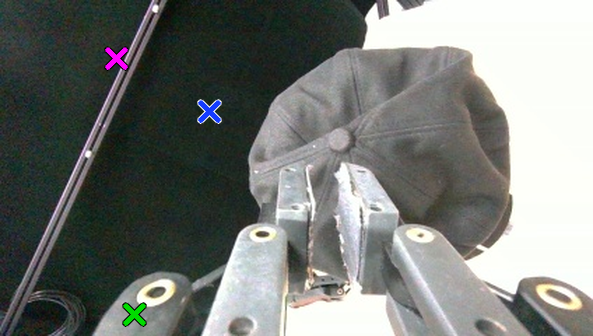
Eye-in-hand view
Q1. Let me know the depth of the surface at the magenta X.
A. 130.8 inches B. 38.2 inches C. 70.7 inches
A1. B

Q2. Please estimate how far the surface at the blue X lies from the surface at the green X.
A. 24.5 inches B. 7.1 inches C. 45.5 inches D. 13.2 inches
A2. C

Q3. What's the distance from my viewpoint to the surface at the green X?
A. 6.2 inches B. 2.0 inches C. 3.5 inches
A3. B

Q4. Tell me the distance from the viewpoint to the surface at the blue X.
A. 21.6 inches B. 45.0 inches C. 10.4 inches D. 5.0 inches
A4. B

